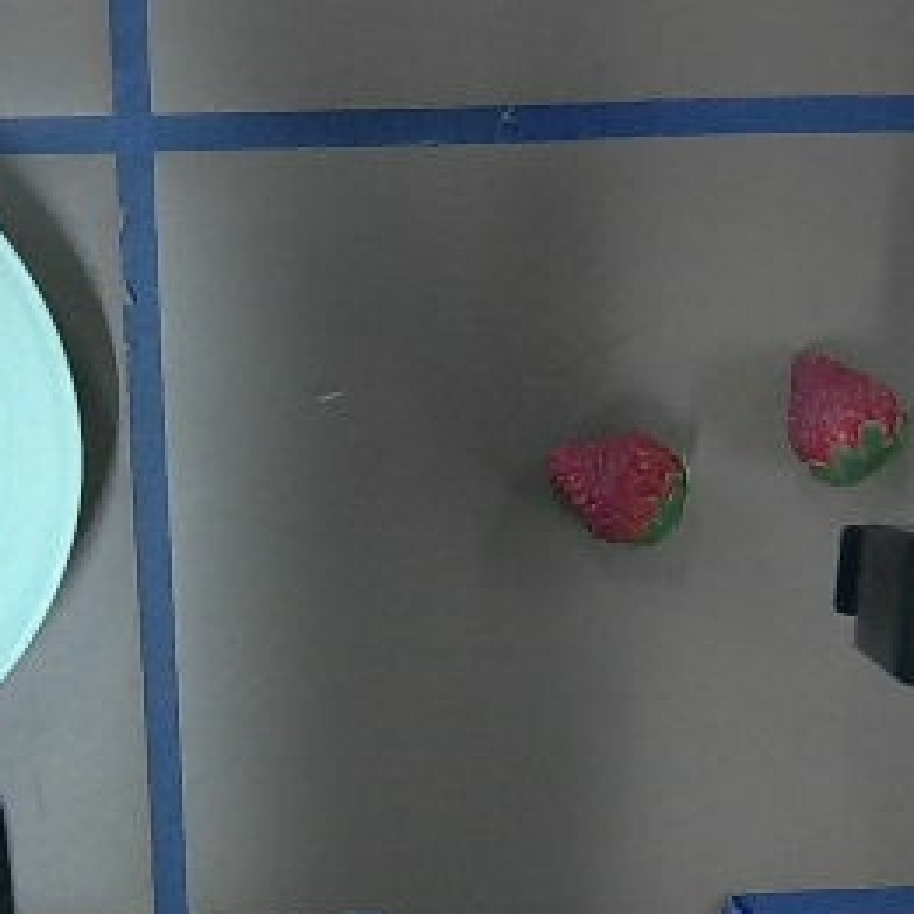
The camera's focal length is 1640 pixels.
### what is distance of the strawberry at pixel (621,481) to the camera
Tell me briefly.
The depth is 43.6 centimetres.

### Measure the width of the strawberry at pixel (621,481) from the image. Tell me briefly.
I'd estimate 3.5 centimetres.

